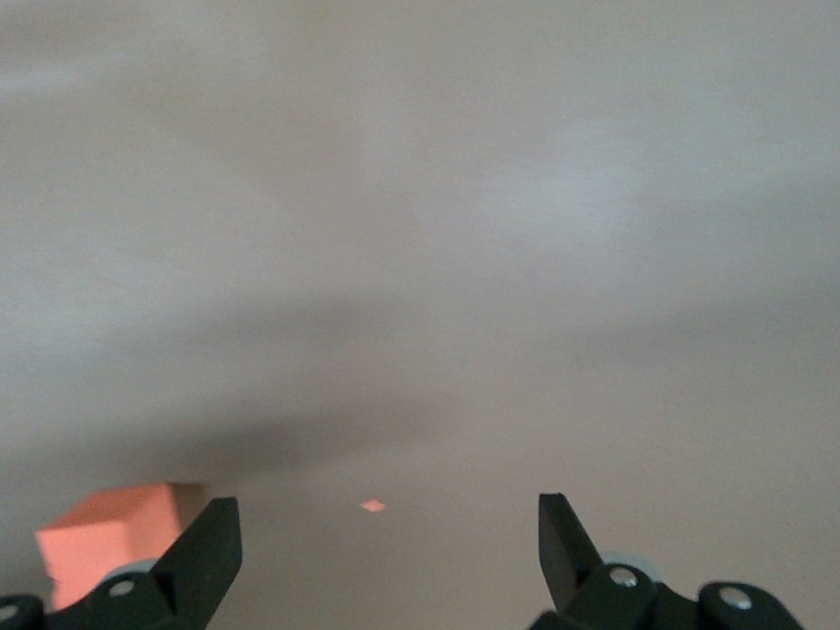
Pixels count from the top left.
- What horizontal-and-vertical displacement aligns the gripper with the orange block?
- Move 0.18 m to the left and 0.09 m down.
